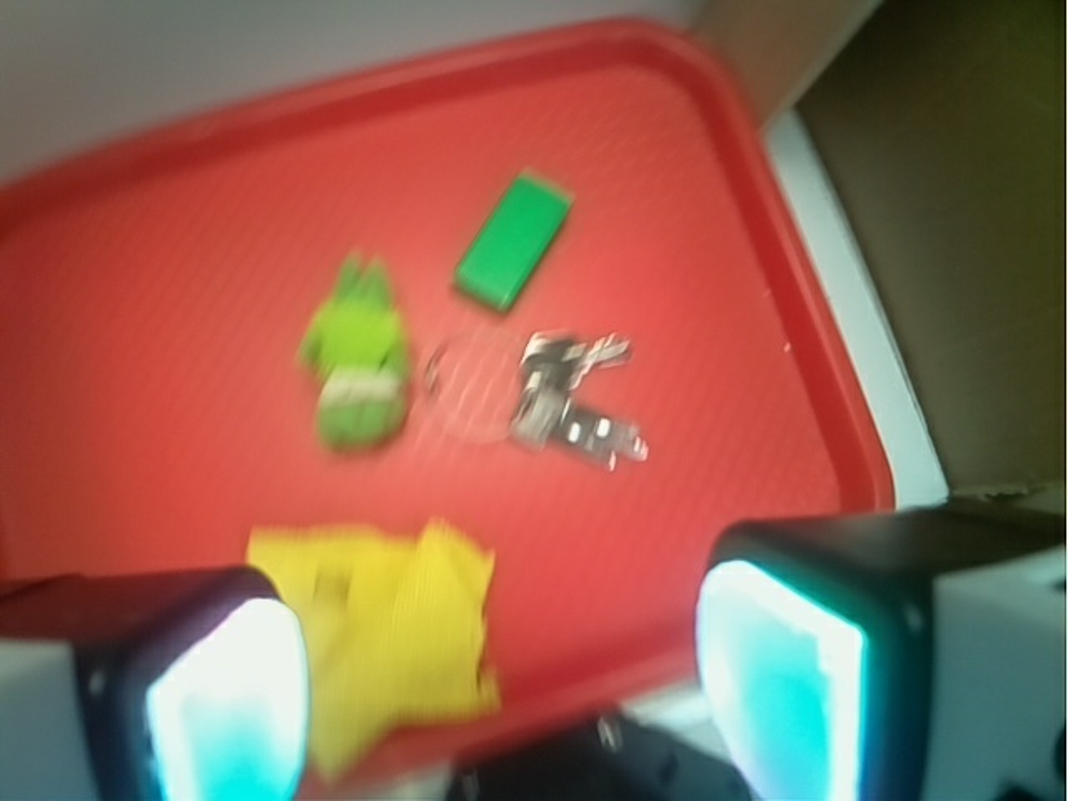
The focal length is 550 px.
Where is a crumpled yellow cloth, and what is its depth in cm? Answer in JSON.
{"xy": [392, 641], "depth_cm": 22.2}
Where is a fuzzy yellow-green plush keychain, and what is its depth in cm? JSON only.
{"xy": [359, 354], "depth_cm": 22.1}
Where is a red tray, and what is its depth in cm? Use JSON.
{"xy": [169, 251], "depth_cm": 25.1}
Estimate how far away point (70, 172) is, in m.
0.244
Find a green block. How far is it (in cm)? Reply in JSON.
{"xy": [513, 242], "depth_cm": 25.1}
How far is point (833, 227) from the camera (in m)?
0.285
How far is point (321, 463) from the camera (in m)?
0.241
